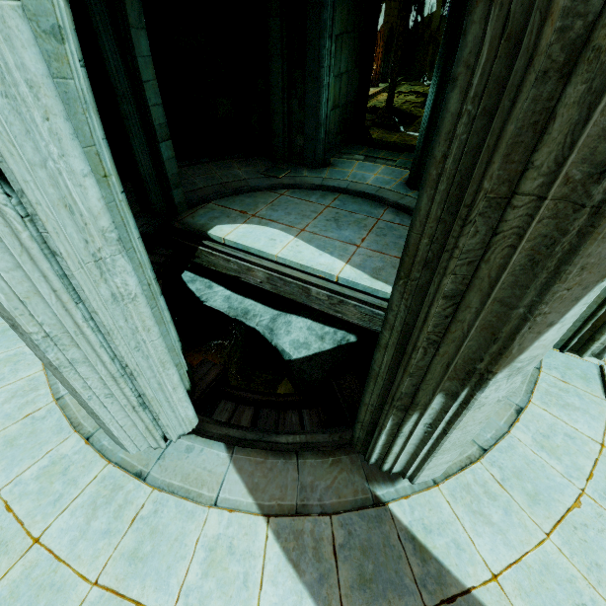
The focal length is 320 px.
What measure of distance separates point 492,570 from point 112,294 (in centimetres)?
470

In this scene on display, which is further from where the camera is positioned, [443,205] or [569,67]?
[443,205]

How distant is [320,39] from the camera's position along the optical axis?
9.04 meters

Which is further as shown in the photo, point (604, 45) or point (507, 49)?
point (507, 49)

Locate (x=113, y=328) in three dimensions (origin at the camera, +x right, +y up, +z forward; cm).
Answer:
(-167, -22, 277)

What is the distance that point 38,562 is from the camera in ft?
11.1

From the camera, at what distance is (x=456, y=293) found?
2117mm

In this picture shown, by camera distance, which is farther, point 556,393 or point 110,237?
point 556,393

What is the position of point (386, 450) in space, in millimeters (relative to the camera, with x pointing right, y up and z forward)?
(1008, -1780, 3860)

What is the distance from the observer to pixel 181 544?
3511 millimetres

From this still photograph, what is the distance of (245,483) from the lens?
3.97 metres

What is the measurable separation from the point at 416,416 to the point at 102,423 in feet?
11.5

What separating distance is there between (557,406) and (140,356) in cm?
580

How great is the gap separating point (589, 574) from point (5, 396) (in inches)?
306

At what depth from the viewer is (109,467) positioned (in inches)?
160

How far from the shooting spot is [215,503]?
380 cm

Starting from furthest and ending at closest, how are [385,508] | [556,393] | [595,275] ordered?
[556,393] → [385,508] → [595,275]

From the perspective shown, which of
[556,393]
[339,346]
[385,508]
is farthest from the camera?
[339,346]

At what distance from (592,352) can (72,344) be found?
7448mm

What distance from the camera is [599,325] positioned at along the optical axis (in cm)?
515

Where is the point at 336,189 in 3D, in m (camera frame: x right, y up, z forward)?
(1.08, 3.75, 10.30)

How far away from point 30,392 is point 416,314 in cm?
570

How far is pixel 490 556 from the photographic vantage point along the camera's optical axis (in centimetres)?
350
